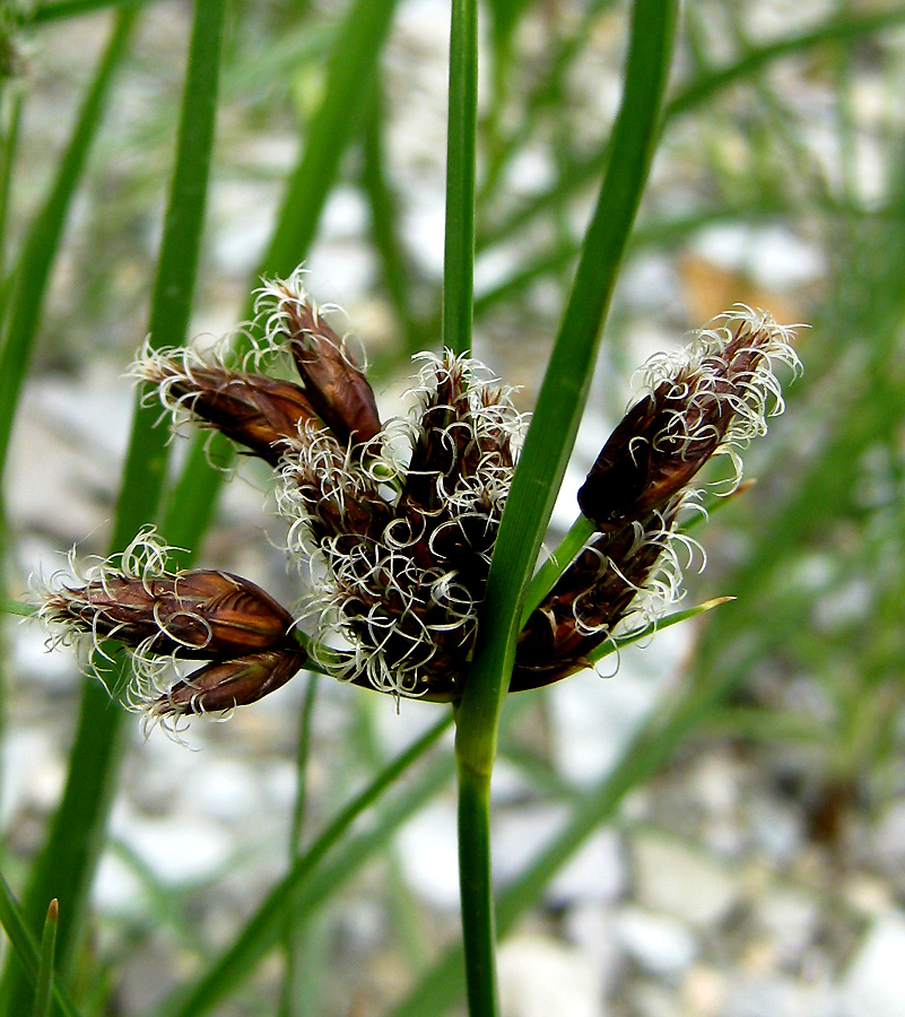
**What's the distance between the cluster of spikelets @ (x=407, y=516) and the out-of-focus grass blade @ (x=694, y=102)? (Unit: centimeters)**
7.5 cm

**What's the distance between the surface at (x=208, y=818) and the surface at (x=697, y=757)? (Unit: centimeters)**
6.1 cm

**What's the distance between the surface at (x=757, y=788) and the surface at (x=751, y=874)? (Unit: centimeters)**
1.5 cm

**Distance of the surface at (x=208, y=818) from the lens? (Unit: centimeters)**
19.3 cm

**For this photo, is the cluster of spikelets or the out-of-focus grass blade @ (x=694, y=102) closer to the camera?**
the cluster of spikelets

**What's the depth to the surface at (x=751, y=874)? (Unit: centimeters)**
19.3 cm

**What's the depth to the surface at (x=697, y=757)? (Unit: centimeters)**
20.7 cm

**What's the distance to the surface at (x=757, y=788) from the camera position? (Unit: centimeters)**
20.6 cm

